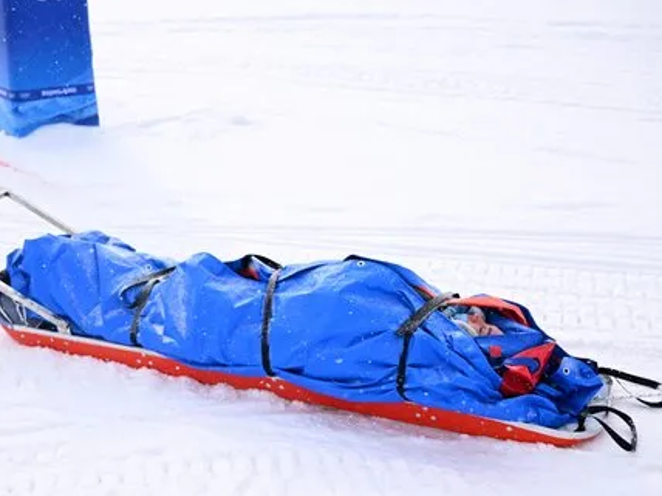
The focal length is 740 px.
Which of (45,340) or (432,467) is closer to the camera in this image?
(432,467)

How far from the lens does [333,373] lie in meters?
2.62

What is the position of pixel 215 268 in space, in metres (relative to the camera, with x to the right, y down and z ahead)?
(-0.46, 0.08, 2.93)

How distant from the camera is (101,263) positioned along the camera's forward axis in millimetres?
3061

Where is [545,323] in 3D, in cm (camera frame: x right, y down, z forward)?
(102, 36, 362)

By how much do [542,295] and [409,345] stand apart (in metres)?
1.57

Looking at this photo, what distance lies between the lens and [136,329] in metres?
2.91

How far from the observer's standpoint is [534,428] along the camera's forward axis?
2621 mm

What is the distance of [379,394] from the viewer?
2611 mm

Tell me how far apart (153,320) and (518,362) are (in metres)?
1.38

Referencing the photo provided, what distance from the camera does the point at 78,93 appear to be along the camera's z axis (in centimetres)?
615

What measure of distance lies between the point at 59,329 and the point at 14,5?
3.65 metres

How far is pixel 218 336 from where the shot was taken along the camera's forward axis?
2.75 m

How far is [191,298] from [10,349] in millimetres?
944

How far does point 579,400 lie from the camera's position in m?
2.77

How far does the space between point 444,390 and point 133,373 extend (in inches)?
49.2

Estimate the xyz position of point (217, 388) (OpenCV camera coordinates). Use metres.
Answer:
(-0.45, 0.56, 2.90)

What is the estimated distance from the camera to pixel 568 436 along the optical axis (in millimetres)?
2627

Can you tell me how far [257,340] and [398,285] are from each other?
55cm
